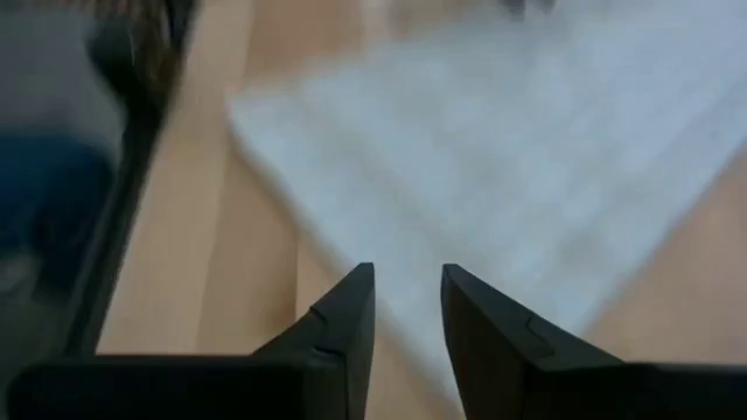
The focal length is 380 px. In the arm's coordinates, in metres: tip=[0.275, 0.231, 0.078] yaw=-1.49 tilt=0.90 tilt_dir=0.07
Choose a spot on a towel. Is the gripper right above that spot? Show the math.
Towel: pixel (526, 128)
Spot straight below the gripper: (395, 343)
Gap right in the image ≈ 0.095 m
Gap up in the image ≈ 0.145 m
Image right, in the arm's axes = (cos(yaw), sin(yaw)) = (cos(-1.49), sin(-1.49)) = (0.081, -0.997)
Image up, in the arm's axes = (-sin(yaw), cos(yaw)) = (0.997, 0.081)
Move = gap right × image right + gap up × image up = 0.095 × (0.081, -0.997) + 0.145 × (0.997, 0.081) = (0.152, -0.083) m
New position = tip + move = (0.275, 0.231) + (0.152, -0.083) = (0.427, 0.148) m
Distance to move = √(0.152² + (-0.083)²) = 0.173 m
Lined up (within 0.02 m)? 0.173 ≥ 0.02, so no
